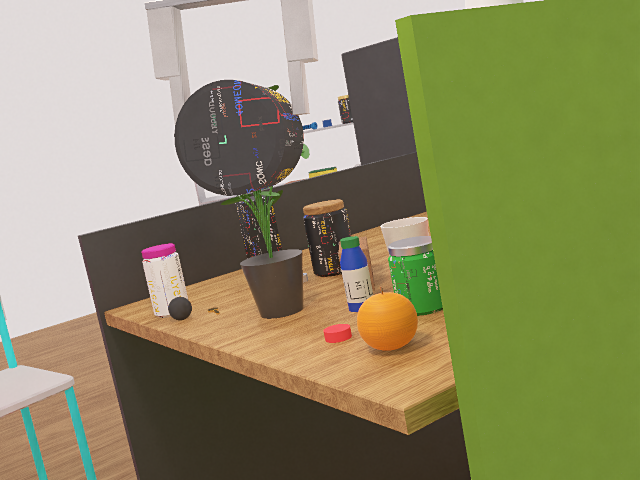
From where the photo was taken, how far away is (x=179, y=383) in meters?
1.67

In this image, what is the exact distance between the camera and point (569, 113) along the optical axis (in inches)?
29.42

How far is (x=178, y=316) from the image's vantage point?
1.35 metres

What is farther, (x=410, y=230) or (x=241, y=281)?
(x=241, y=281)

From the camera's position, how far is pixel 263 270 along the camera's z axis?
4.020ft

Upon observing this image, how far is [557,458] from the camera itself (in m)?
0.75

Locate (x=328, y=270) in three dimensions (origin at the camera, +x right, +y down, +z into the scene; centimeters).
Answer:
(1.7, 6.0, 148.4)

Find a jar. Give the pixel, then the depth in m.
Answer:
[415, 273], 1.095 m

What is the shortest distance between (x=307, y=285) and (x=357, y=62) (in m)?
1.24

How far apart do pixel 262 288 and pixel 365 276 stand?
175 mm

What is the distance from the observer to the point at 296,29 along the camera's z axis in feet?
1.92

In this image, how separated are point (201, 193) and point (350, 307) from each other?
84.96 inches

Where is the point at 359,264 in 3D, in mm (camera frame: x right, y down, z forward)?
(62, 39, 1184)

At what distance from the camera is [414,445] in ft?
6.80

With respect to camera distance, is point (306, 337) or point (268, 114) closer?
point (268, 114)

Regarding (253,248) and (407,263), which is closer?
(407,263)

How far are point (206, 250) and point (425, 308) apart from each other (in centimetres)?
72.5

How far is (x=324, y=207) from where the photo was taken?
1464mm
